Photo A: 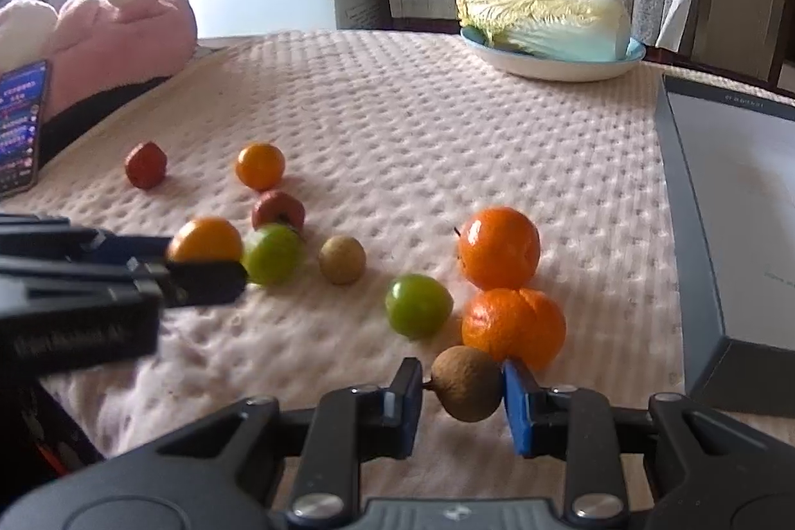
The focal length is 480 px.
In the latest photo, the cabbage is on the right.
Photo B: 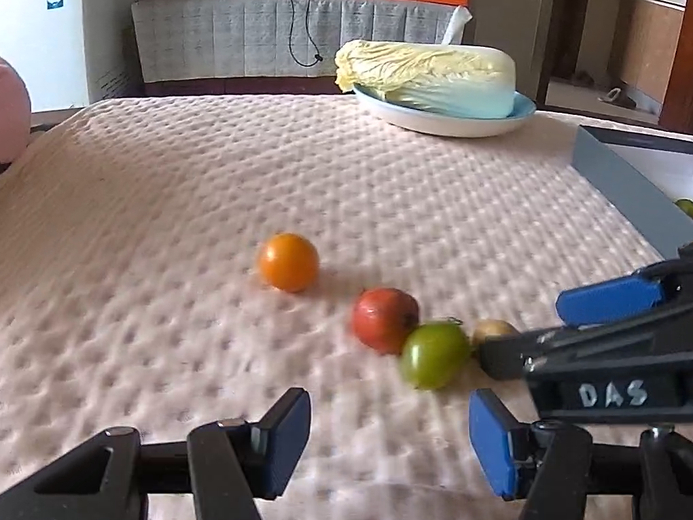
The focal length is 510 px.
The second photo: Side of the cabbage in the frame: right.
